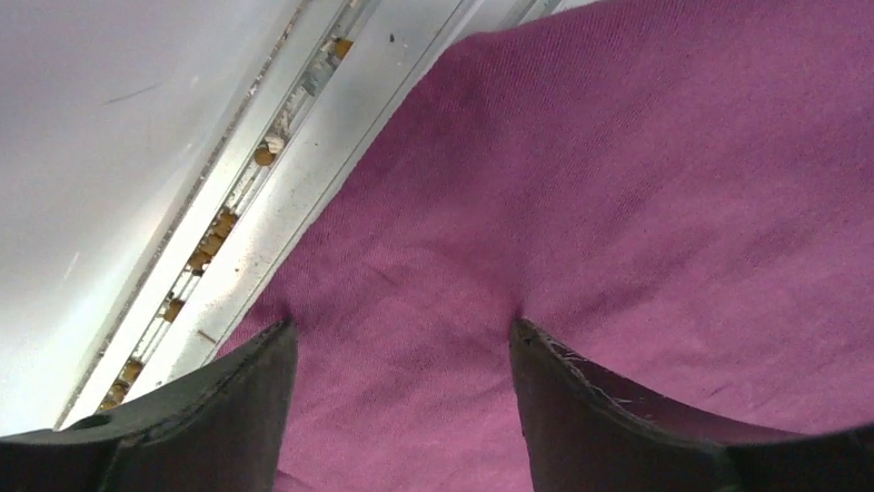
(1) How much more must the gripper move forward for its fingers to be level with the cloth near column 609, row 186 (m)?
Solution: 0.016 m
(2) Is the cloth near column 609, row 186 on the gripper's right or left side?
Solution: Right
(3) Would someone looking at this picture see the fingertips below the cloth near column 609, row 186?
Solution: Yes
